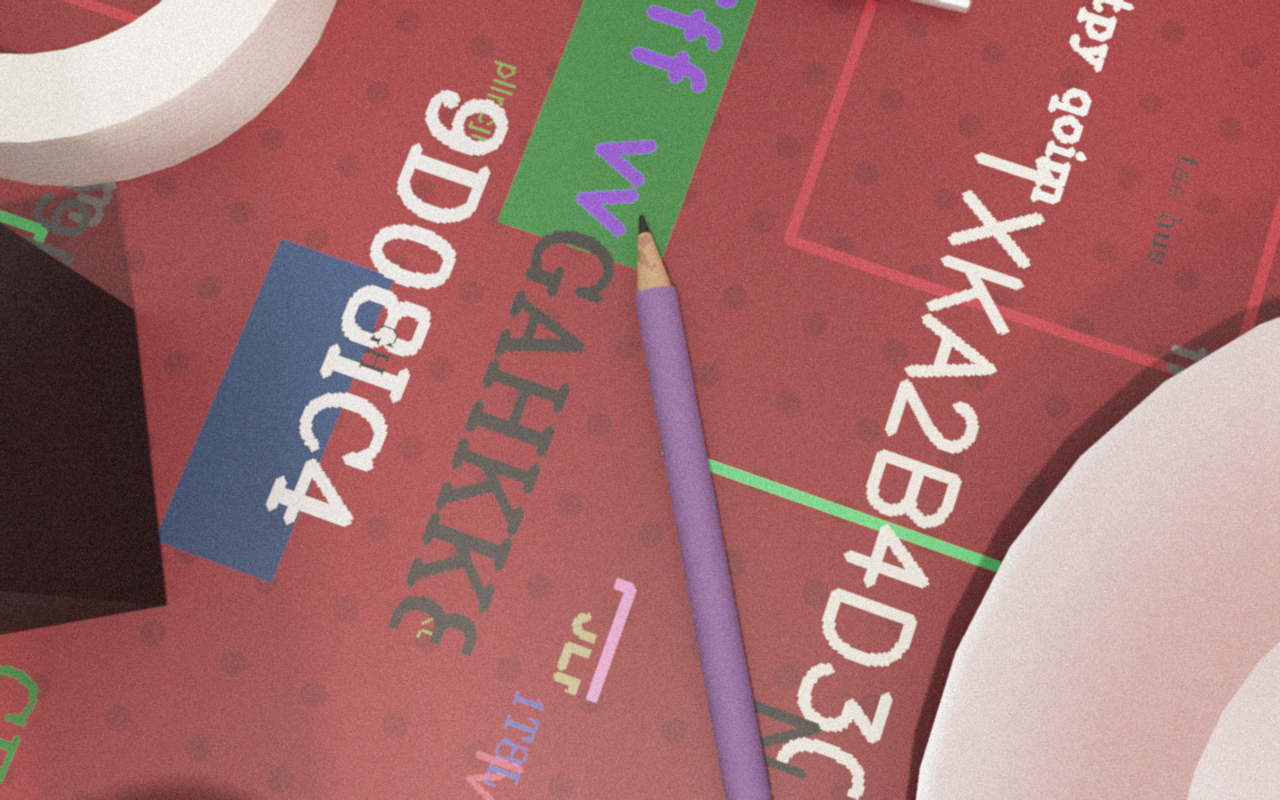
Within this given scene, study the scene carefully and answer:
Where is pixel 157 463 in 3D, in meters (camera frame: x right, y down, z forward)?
(-0.095, 0.012, 0.262)

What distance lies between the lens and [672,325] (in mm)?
258

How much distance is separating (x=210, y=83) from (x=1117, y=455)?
18.2cm

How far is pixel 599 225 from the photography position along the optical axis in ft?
0.885

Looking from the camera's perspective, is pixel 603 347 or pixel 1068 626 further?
pixel 603 347

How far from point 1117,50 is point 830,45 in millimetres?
59

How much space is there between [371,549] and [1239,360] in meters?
0.165

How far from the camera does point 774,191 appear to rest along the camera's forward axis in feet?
0.888

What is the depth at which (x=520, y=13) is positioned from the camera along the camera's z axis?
279mm

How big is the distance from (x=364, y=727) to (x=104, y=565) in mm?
57

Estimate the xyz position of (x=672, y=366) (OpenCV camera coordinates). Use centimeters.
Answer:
(0.6, -0.6, 25.6)

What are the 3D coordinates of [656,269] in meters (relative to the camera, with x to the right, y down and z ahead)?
(0.003, -0.025, 0.261)

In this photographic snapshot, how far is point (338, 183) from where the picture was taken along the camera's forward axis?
10.72 inches

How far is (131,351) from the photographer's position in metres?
0.262

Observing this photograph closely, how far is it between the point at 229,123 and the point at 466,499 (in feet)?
0.297

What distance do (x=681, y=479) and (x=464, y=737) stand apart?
0.063 meters

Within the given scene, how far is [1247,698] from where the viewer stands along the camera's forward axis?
0.811 feet

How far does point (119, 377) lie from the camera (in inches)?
9.95

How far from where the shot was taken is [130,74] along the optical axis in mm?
252

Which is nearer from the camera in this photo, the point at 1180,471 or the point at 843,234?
the point at 1180,471

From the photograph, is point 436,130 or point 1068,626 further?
point 436,130
